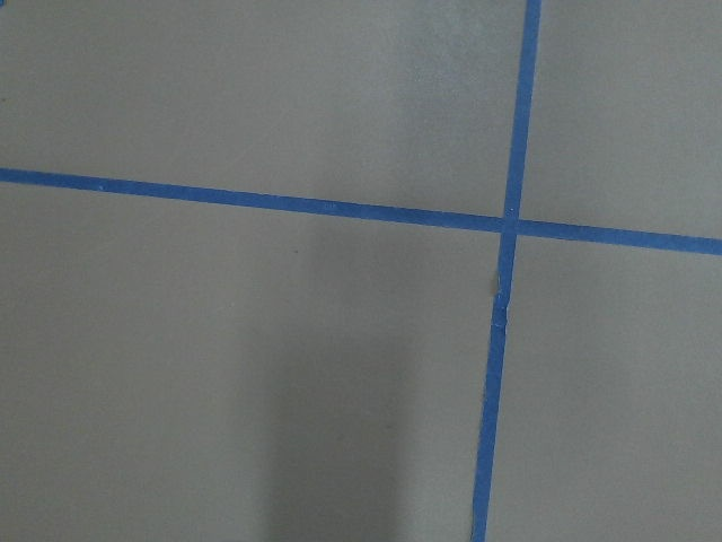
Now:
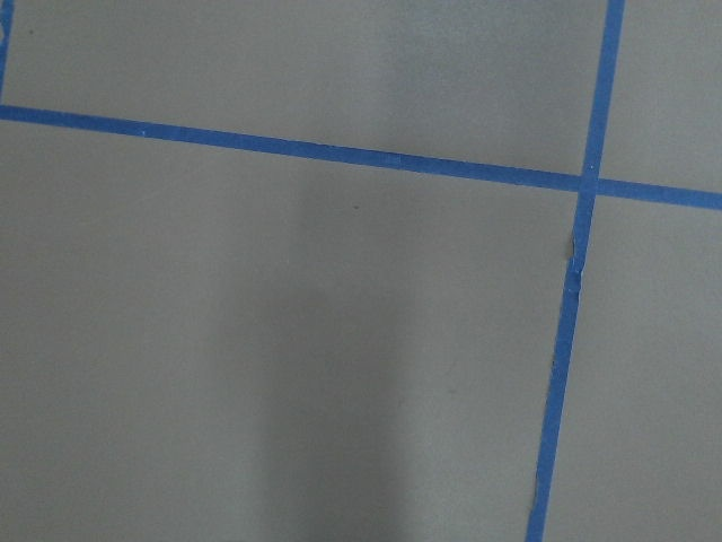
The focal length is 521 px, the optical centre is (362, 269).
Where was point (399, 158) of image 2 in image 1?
[336, 205]
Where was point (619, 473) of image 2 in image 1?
[553, 503]
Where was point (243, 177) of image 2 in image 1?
[192, 226]
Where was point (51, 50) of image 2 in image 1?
[20, 114]
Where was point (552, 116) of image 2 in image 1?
[474, 165]
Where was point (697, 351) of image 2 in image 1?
[621, 381]
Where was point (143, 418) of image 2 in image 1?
[95, 458]
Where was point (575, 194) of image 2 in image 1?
[499, 235]
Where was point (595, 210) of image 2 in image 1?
[516, 249]
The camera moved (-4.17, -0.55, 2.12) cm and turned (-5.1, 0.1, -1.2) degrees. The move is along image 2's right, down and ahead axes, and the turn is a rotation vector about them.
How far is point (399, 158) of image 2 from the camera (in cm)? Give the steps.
In image 1: (336, 205)
Lens distortion: small
Without the rotation = (336, 205) rotated by (5.1, -0.1, 1.2) degrees = (337, 157)
Shift in x = 337 - 399 = -62 px
Pixels from centre = 337 - 362 = -25 px
Depth = (focal length · move right - pixels from centre · move ahead) / shift = (521 · (-4.17) - (-25) · 2.12) / (-62) = (-2172.57 - (-53)) / (-62) = -2119.57 / (-62) = 34.2 cm
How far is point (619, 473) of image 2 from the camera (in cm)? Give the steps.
In image 1: (553, 503)
Lens distortion: small
Without the rotation = (553, 503) rotated by (5.1, -0.1, 1.2) degrees = (541, 453)
Shift in x = 541 - 619 = -78 px
Pixels from centre = 541 - 362 = 179 px
Depth = (focal length · move right - pixels from centre · move ahead) / shift = (521 · (-4.17) - 179 · 2.12) / (-78) = (-2172.57 - 379.48) / (-78) = -2552.05 / (-78) = 32.7 cm
